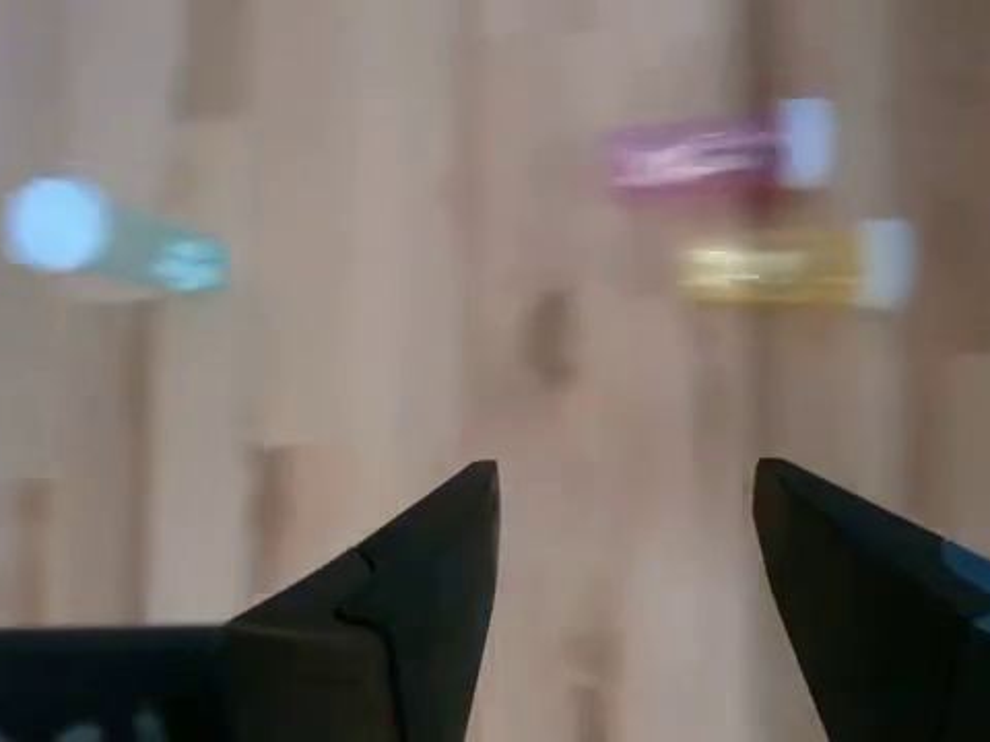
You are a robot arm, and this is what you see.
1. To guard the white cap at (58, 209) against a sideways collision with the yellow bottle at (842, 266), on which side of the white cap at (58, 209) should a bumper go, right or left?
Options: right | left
right
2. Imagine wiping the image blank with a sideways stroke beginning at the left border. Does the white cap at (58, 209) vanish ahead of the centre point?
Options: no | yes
yes
